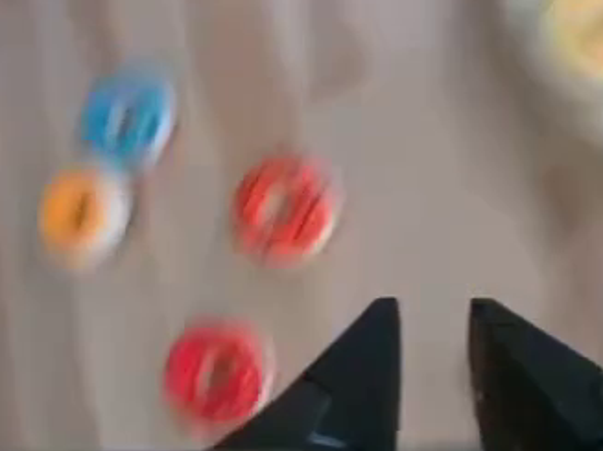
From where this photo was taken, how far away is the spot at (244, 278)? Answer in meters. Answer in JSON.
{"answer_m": 0.292}
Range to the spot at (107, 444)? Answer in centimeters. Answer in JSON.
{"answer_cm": 30.7}
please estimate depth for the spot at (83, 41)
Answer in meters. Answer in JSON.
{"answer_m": 0.356}
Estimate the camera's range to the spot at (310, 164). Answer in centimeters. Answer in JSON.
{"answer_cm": 28.8}
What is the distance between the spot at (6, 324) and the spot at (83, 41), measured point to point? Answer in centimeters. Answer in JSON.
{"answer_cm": 16.2}
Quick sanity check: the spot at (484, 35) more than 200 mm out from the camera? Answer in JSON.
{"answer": true}
